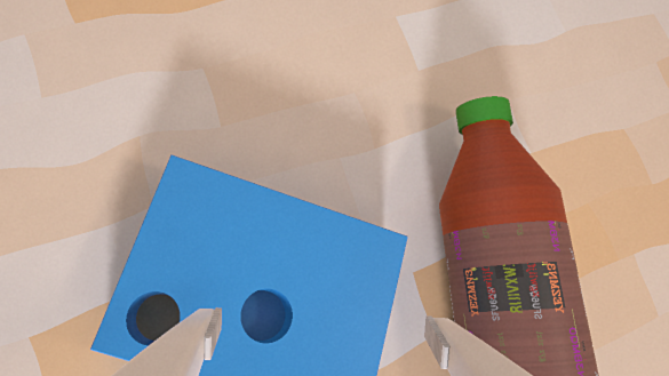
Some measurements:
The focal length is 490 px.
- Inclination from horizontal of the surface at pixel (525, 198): 11°
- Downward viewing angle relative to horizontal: 69°
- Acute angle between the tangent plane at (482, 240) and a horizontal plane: 53°
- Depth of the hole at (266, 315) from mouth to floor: 21 mm
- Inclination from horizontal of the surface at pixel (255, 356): 0°
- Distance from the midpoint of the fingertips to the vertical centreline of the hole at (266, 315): 6 mm
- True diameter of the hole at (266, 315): 24 mm
